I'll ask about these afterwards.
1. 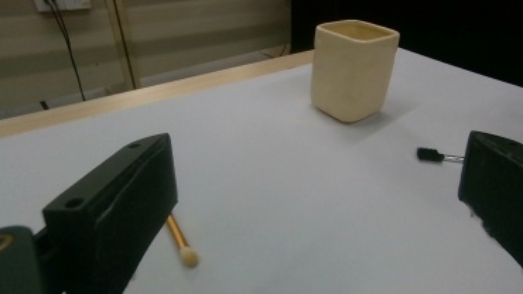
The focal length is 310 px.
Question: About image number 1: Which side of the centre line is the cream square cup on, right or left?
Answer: Right.

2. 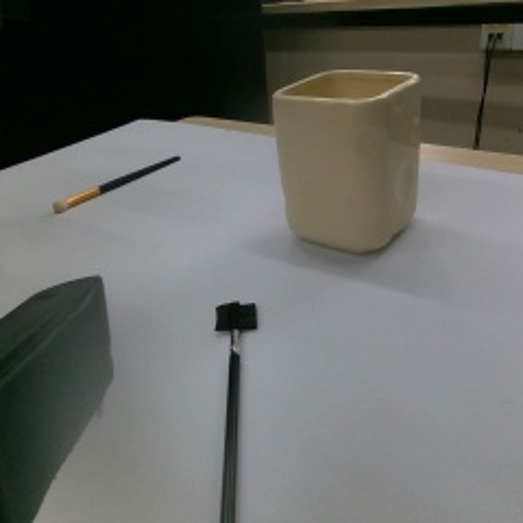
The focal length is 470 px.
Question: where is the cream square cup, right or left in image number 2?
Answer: Right.

